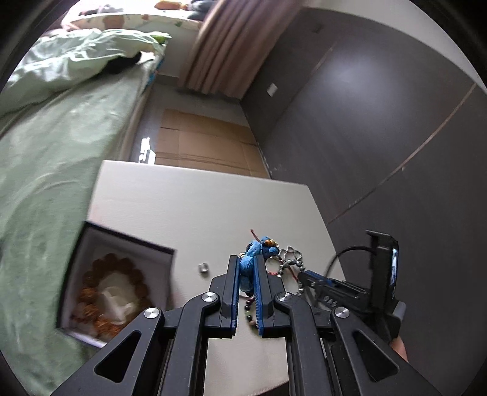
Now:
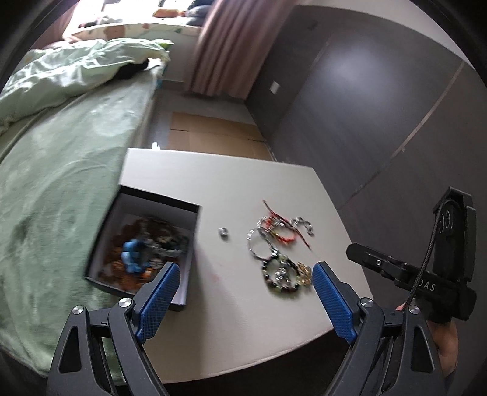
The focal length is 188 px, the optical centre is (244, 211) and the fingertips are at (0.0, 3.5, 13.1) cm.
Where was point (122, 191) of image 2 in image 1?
[88, 226]
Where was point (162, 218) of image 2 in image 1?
[135, 254]
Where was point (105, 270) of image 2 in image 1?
[78, 309]
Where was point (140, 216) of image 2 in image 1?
[111, 249]
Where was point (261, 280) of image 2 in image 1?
[244, 322]
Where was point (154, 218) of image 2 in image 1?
[126, 253]
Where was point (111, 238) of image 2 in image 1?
[82, 275]
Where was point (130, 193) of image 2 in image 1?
[97, 229]
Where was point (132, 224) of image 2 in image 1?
[103, 259]
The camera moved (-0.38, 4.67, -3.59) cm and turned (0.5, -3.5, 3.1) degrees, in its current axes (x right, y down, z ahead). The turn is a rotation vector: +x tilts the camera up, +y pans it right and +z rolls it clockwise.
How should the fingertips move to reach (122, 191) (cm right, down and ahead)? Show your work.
Match in image 1: (88, 226)
Lens distortion: too large to triangulate
Estimated depth ≈ 18.0 cm
Right of the camera ≈ -13.9 cm
Down from the camera ≈ -2.3 cm
Offset = (right, down, depth) - fingertips = (-13.9, -2.3, 18.0) - (0.0, 3.5, 13.1) = (-13.9, -5.8, 4.9) cm
Between the fingers? no
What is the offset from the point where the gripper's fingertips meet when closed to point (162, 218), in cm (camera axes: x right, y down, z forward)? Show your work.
Match in image 1: (135, 254)
Lens distortion: too large to triangulate
Estimated depth ≈ 21.6 cm
Right of the camera ≈ -10.1 cm
Down from the camera ≈ 0.8 cm
Offset = (right, down, depth) - fingertips = (-10.1, 0.8, 21.6) - (0.0, 3.5, 13.1) = (-10.1, -2.7, 8.5) cm
Between the fingers? no
